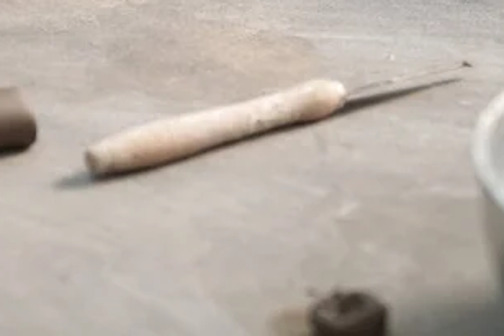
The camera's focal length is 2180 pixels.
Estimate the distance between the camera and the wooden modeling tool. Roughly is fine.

About 0.84 m.

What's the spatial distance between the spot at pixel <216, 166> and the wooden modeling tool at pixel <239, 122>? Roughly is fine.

Approximately 0.02 m.

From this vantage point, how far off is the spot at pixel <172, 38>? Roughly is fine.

About 0.92 m.

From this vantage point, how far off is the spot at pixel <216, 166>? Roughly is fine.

Around 0.84 m.

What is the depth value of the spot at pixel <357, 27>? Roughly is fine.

0.93 m from the camera.

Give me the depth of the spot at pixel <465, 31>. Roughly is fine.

Around 0.92 m.

